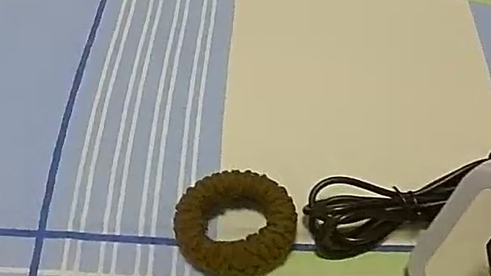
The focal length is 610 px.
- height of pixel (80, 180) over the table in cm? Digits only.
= 0.0
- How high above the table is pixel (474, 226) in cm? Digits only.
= 4.0
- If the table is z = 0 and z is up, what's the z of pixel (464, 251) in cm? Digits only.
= 3.0
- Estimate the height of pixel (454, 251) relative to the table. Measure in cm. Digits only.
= 2.8
